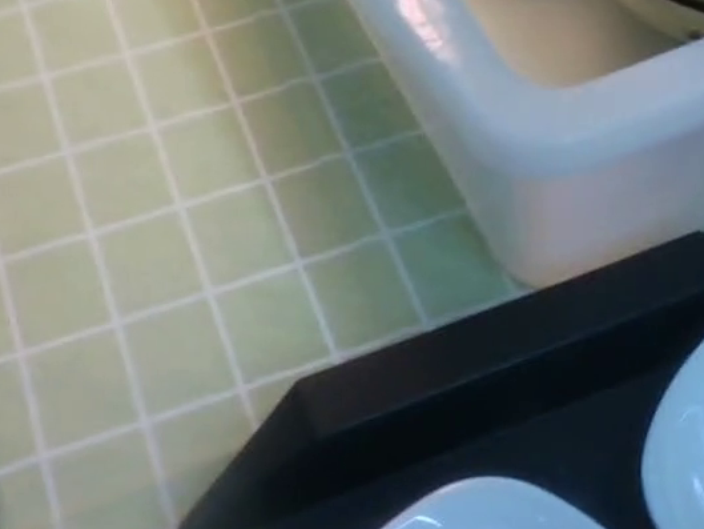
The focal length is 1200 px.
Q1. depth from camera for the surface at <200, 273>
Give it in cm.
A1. 46.1 cm from the camera.

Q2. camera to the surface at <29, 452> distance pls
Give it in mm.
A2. Around 428 mm.

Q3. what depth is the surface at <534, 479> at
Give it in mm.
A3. Roughly 409 mm.

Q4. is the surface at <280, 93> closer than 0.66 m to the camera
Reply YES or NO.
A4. YES.

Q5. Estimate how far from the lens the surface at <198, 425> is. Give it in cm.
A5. Approximately 42.9 cm.

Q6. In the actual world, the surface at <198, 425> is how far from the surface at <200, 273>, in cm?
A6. Close to 6.2 cm.

